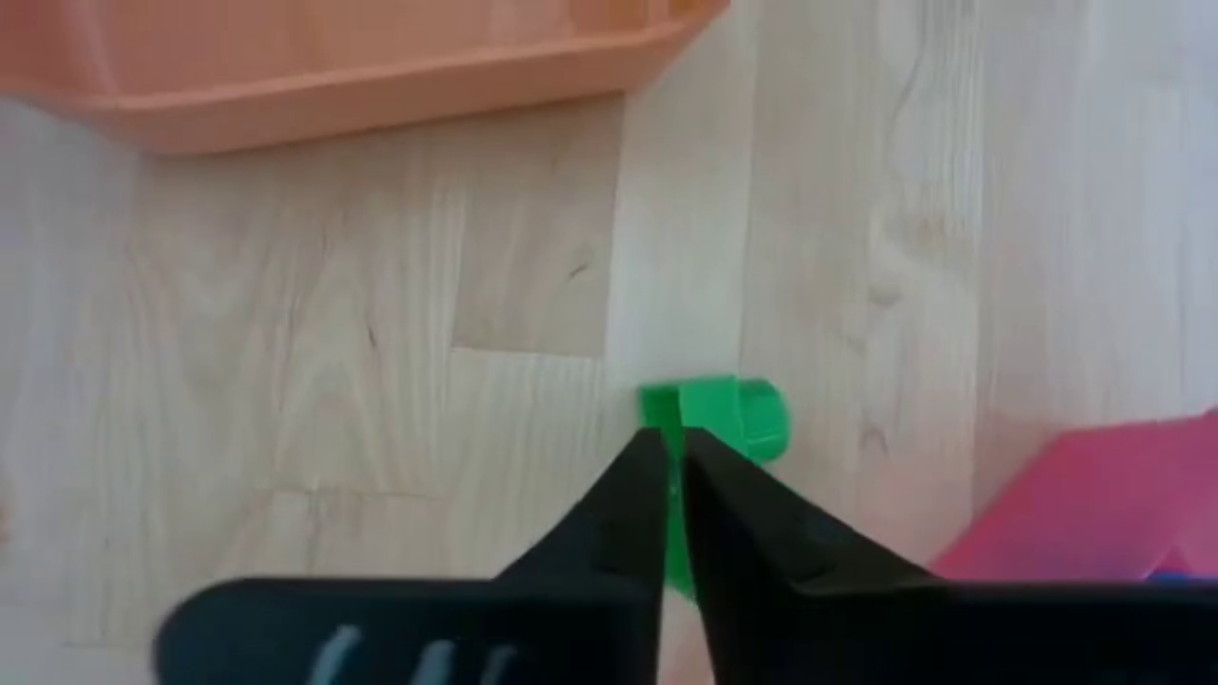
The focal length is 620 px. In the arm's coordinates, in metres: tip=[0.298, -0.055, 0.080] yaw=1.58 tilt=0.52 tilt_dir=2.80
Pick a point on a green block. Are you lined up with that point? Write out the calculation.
Green block: pixel (729, 406)
Spot straight below the gripper: (593, 436)
Error right in the picture ≈ 0.034 m
Error up in the picture ≈ 0.009 m
Picture right, in the arm's axes = (cos(yaw), sin(yaw)) = (cos(1.58), sin(1.58)) = (-0.009, 1.000)
Picture up, in the arm's axes = (-sin(yaw), cos(yaw)) = (-1.000, -0.009)
Move = error right · picture right + error up · picture up = 0.034 · (-0.009, 1.000) + 0.009 · (-1.000, -0.009) = (-0.009, 0.034) m
Goal = tip + move = (0.298, -0.055) + (-0.009, 0.034) = (0.289, -0.021) m
Distance to move = √((-0.009)² + 0.034²) = 0.035 m
Lined up (within 0.02 m)? 0.035 ≥ 0.02, so no
